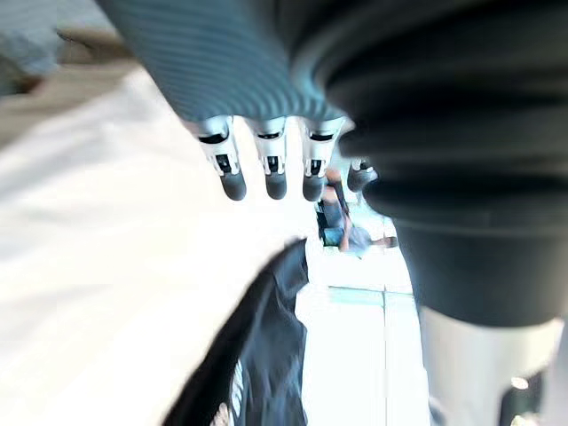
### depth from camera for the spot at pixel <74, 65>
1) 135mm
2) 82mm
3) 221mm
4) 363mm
1)

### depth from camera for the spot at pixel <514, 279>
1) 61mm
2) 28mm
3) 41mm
1)

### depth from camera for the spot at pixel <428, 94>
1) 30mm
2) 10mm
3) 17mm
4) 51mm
4)

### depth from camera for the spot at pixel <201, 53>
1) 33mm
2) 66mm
2)

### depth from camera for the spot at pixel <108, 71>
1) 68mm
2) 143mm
2)

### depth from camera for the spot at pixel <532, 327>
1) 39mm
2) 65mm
2)

